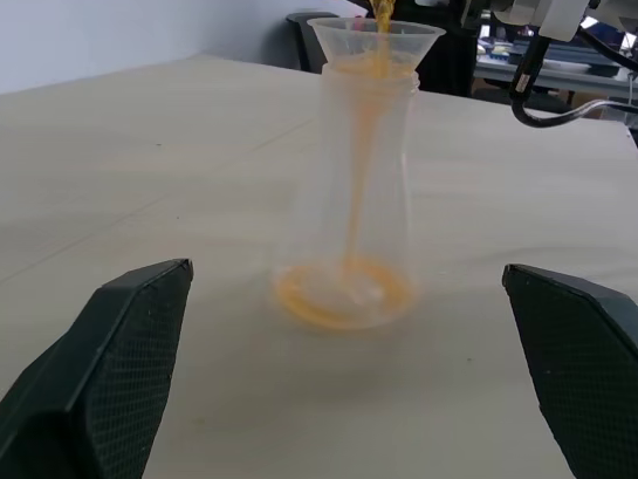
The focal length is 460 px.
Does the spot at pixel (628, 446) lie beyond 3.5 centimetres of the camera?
Yep
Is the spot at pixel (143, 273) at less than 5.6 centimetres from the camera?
Nope
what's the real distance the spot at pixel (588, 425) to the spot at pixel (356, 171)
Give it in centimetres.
16.4 centimetres
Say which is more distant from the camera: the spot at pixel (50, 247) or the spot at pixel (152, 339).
The spot at pixel (50, 247)
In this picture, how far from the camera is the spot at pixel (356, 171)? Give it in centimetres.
22.1 centimetres
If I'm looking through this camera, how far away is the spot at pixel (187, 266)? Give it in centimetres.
10.1 centimetres
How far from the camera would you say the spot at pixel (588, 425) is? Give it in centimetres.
7.1 centimetres
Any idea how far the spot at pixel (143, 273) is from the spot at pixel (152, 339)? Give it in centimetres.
1.4 centimetres
